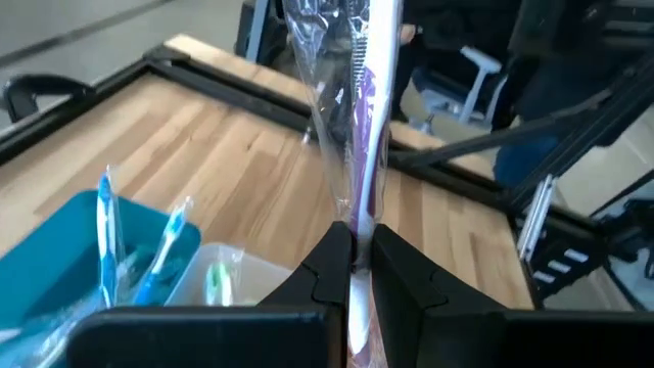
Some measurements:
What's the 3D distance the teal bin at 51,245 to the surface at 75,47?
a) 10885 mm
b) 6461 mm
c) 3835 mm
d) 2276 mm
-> d
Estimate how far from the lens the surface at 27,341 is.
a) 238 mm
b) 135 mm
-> a
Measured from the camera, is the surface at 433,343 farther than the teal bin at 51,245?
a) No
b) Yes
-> a
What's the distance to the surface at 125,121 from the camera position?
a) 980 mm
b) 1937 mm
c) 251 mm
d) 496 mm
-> d
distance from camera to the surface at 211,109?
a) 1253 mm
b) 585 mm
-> b
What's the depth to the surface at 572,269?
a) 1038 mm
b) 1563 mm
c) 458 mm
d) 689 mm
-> d
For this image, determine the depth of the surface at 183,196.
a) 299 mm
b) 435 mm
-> b
